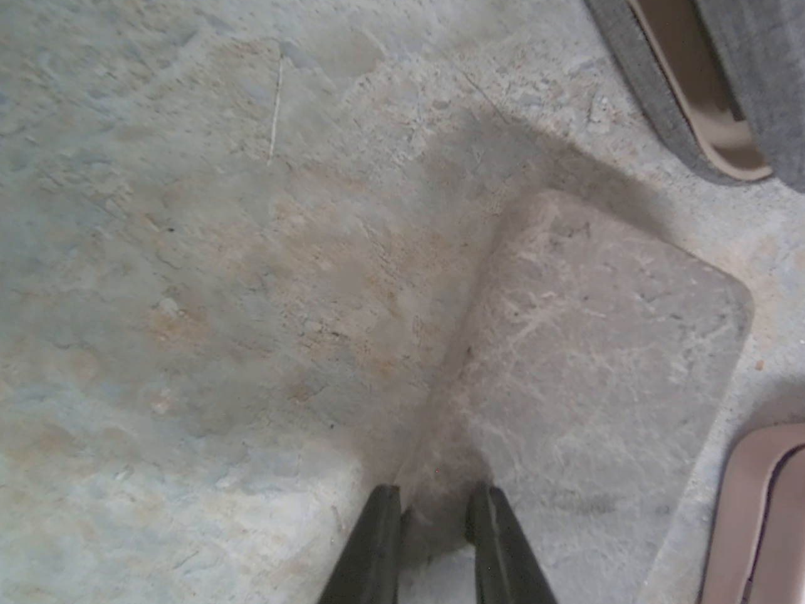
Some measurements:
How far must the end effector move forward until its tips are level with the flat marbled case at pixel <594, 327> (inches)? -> 0.6 in
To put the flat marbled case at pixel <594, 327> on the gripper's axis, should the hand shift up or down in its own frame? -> up
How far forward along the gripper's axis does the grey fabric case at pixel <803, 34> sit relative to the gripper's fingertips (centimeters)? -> 2.4 cm
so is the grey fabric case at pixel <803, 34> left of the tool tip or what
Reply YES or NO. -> NO
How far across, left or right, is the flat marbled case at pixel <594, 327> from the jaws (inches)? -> right 1.3 in
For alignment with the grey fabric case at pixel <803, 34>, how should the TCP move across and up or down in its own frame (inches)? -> right 2.6 in, up 3.5 in
